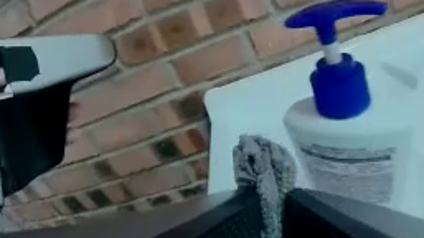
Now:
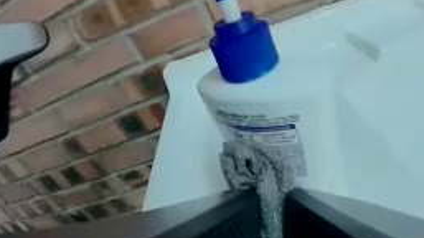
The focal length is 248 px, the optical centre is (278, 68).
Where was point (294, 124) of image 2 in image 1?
[390, 156]
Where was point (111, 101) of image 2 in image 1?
[147, 126]
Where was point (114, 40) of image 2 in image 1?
[156, 65]
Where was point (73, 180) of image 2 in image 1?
[99, 203]
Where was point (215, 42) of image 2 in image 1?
[315, 80]
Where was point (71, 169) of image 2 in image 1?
[99, 191]
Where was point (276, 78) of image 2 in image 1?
[372, 114]
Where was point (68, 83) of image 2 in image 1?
[104, 107]
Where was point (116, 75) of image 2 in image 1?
[154, 100]
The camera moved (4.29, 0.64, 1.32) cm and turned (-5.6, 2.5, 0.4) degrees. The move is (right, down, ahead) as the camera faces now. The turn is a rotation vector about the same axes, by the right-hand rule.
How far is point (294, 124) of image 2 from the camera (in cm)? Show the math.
Match in image 1: (390, 156)
Lens distortion: too large to triangulate
Depth ≈ 10.9 cm
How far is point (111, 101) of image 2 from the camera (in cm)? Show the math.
Match in image 1: (147, 126)
Lens distortion: too large to triangulate
Depth ≈ 37.2 cm
